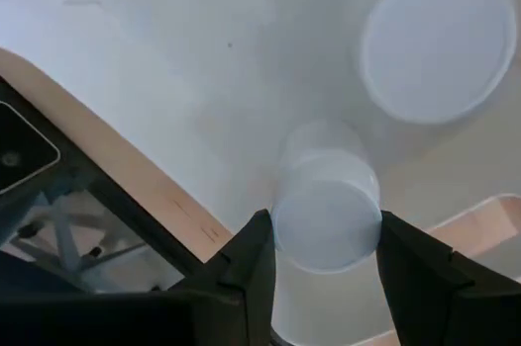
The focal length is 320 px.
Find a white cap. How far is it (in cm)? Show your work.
Position in the image: (438, 40)
Opposite edges: (359, 56), (512, 56)
Span in pixels = 512 − 359 = 153 px
Actual span ≈ 6.5 cm
Distance from the camera = focal length × actual span ÷ span in pixels = 320 × 6.5 ÷ 153 = 13.6 cm
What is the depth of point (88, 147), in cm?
18.8
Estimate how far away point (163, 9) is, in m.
0.143
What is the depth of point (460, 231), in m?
0.185
